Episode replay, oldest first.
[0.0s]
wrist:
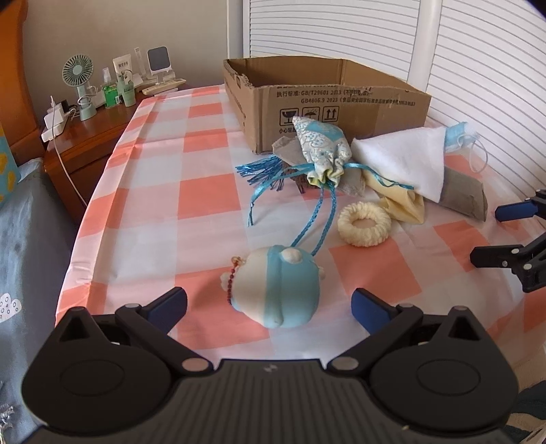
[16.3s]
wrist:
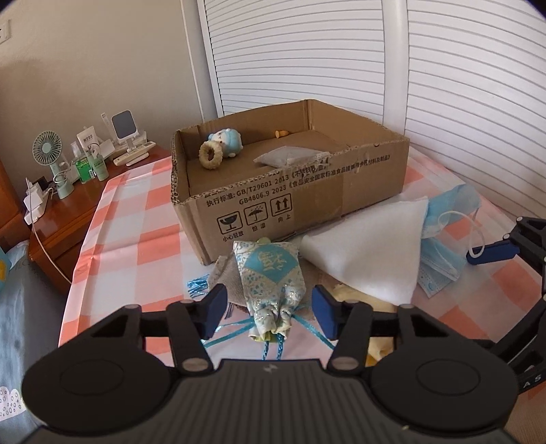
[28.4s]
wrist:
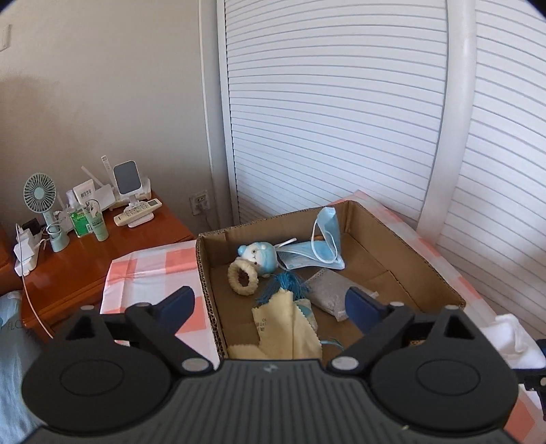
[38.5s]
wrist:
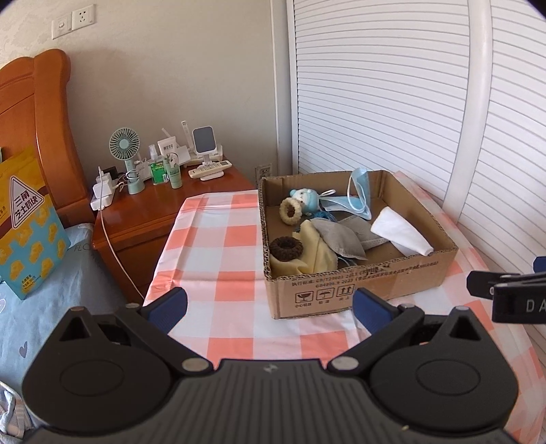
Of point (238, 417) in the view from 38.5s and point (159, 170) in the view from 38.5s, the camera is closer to point (238, 417) in the view from 38.5s.
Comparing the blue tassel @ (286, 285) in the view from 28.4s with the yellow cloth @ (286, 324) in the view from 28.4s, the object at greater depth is the blue tassel.
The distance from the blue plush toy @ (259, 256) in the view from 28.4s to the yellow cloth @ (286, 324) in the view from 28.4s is 10.3 cm.
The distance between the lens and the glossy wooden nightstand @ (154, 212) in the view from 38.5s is 63.7 cm.
